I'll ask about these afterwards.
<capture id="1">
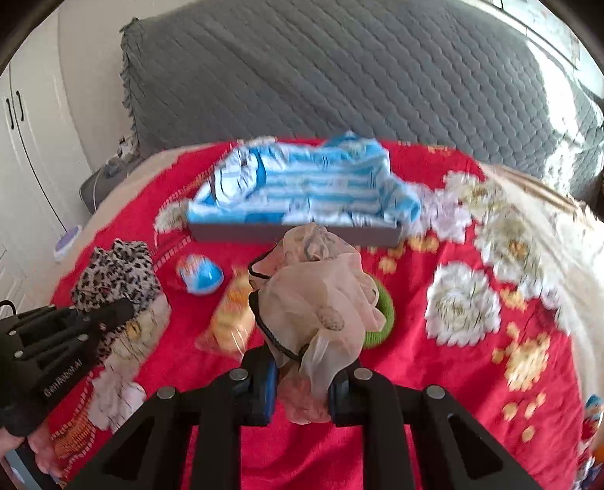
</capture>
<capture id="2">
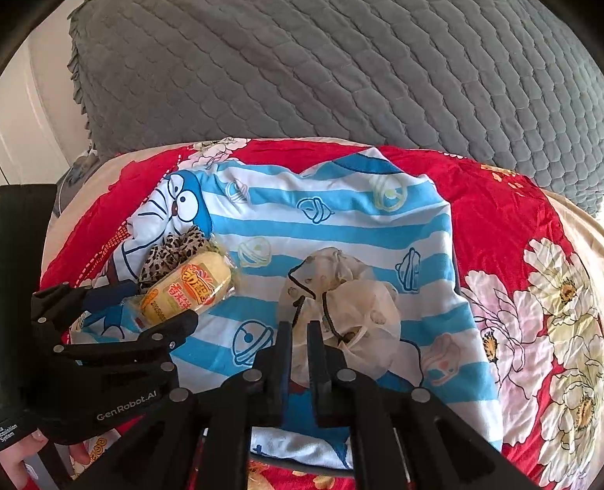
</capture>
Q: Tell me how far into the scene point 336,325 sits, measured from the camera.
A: 13.3cm.
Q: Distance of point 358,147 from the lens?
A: 34.1cm.
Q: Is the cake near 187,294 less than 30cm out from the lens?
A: Yes.
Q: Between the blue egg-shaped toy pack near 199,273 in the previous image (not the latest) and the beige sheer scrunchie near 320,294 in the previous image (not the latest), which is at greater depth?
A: The blue egg-shaped toy pack.
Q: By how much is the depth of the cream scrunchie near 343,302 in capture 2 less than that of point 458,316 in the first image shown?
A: 7.8cm.
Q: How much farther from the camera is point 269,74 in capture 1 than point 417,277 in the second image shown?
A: 38.2cm.
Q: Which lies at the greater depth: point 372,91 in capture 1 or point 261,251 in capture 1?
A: Point 372,91 in capture 1.
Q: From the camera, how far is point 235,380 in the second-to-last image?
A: 6.9cm.
